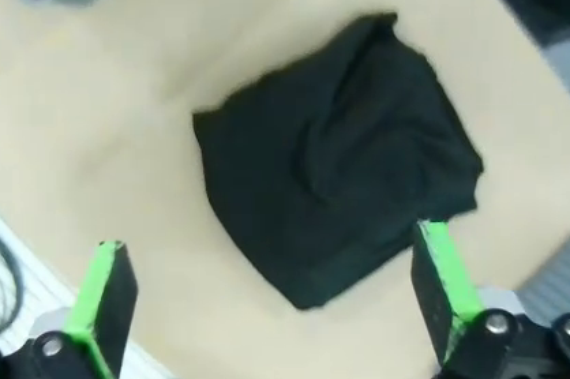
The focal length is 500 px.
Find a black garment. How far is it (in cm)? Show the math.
Location: (345, 146)
Edges: (226, 229), (446, 99)
Size in pixels = √((446 - 226)² + (229 - 99)²) = 256 px
Physical size ≈ 25.3 cm
Depth = focal length × physical size / size in pixels = 500 × 25.3 / 256 = 49.4 cm
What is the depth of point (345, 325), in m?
0.56
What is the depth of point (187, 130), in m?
0.52
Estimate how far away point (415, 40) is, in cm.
53.1
